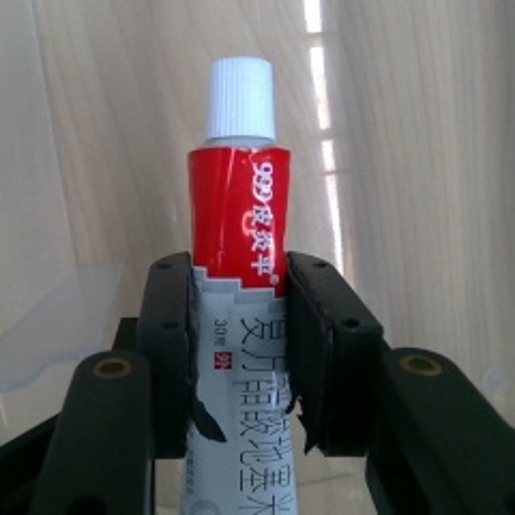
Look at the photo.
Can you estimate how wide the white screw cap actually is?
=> Roughly 0.012 metres
